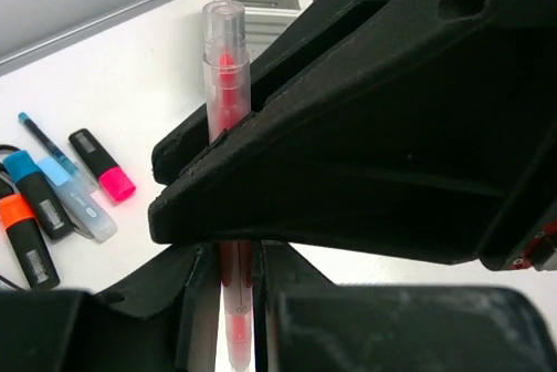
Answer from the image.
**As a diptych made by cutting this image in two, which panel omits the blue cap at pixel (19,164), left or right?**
right

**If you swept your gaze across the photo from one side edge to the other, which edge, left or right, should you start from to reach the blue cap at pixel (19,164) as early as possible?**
left

